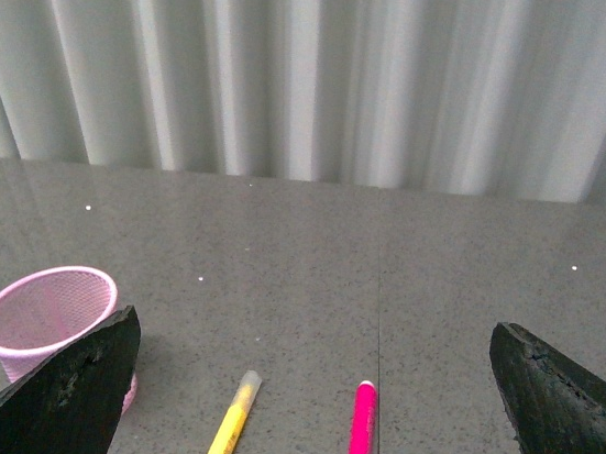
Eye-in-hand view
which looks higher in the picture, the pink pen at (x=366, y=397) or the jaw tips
the jaw tips
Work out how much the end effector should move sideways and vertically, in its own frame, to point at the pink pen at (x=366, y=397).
right: 0.059 m, down: 0.211 m
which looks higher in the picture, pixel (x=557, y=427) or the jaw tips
the jaw tips
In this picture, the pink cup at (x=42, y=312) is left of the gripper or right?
left
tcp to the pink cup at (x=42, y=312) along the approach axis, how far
0.182 m
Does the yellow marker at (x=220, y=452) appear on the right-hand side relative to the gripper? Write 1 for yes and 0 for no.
0
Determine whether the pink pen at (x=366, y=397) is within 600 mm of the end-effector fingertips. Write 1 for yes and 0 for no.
1
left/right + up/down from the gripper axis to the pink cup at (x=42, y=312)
left: 0.191 m, down: 0.150 m
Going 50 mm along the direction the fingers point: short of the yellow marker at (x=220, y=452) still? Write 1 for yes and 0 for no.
1
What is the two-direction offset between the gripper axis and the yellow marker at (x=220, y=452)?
left: 0.049 m, down: 0.211 m
